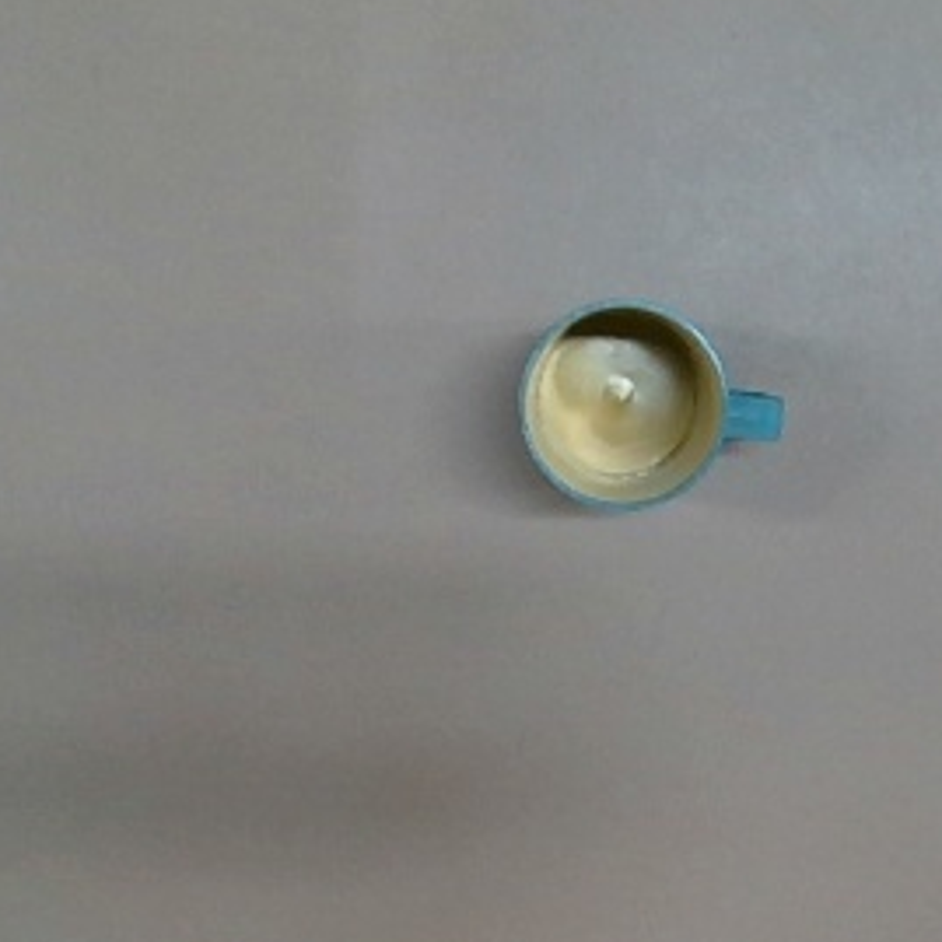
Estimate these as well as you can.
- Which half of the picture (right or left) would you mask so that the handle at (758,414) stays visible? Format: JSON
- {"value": "left"}
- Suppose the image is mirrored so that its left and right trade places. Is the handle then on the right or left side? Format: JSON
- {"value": "left"}
